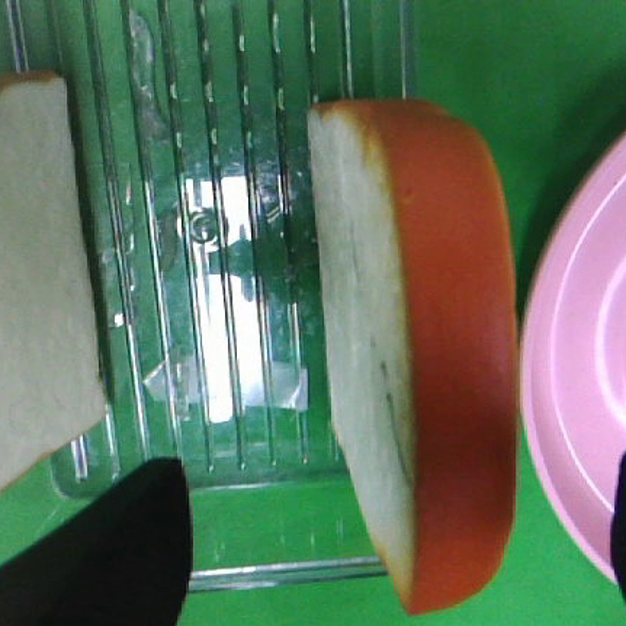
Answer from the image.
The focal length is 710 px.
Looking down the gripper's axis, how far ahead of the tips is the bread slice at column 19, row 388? Approx. 7.3 cm.
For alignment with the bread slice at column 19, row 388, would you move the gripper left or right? Left.
